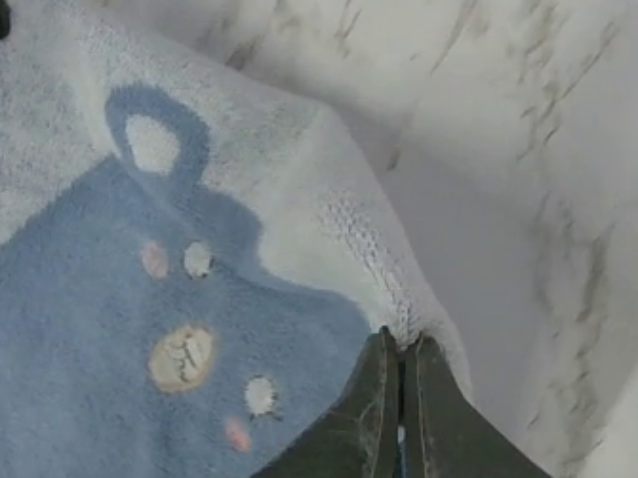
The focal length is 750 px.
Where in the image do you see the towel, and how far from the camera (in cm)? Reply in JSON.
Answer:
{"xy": [132, 328], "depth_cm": 28.6}

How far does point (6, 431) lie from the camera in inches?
12.41

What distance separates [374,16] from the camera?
25.1 centimetres

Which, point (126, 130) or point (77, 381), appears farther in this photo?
point (77, 381)

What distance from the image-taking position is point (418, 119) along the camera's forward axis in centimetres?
24.3

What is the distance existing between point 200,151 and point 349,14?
6.9 centimetres

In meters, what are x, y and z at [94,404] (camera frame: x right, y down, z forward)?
(-0.085, 0.063, 0.295)

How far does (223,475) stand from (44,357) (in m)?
0.092

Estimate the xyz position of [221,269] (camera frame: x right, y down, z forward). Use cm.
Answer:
(-3.3, 1.1, 26.5)

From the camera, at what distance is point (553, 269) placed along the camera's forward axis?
220mm

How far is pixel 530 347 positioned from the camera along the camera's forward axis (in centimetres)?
22.4

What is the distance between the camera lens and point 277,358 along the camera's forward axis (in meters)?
0.255

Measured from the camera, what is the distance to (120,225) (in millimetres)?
283

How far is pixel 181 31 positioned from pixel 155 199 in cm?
6.8

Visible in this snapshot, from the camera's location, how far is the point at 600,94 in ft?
0.704

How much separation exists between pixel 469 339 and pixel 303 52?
0.377 ft

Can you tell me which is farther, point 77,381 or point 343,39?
point 77,381

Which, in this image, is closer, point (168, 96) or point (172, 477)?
point (168, 96)
